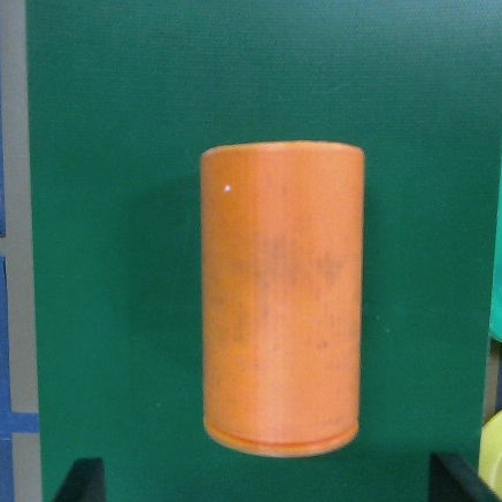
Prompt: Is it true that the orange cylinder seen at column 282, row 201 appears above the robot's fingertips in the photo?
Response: yes

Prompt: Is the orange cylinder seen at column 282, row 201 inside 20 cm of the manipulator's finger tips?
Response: yes

